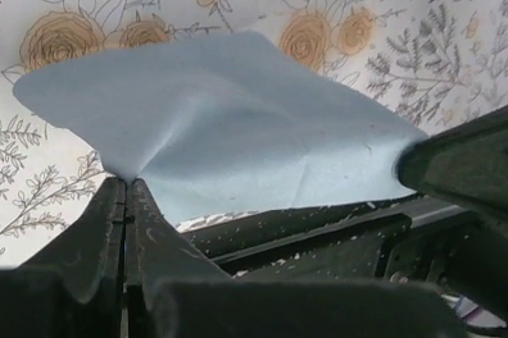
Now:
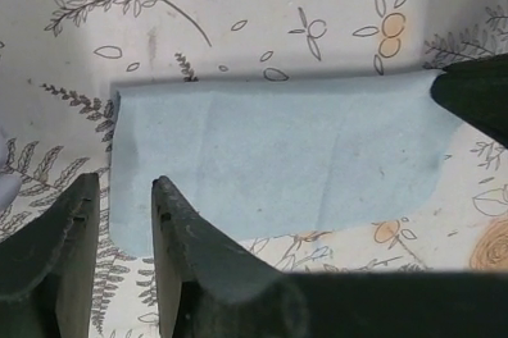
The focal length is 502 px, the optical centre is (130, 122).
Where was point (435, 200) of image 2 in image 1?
out of view
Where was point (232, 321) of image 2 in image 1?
on the gripper
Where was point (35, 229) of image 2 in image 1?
on the gripper
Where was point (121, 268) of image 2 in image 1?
out of view
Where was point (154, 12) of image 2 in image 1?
out of view
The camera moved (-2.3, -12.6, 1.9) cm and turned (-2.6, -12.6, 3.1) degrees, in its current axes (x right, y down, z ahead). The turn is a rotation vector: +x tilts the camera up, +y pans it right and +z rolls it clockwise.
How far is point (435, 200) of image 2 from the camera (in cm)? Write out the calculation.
In image 1: out of view, so can't triangulate
Depth by eye ~ 21.7 cm
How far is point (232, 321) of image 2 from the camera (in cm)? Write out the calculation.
In image 1: it moves with the camera, so can't triangulate
Depth by eye ~ 4.4 cm
